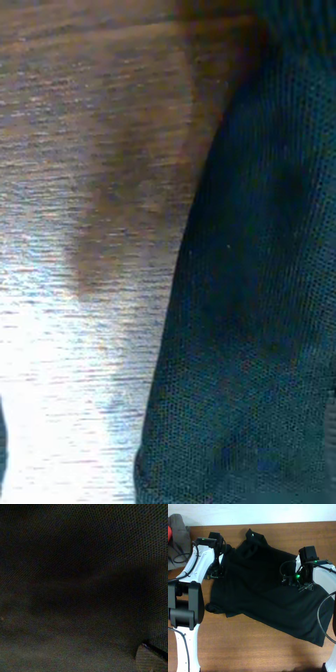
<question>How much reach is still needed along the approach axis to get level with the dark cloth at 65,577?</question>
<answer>About 0.8 in along the axis.</answer>
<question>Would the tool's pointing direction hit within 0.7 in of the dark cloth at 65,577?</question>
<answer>No</answer>
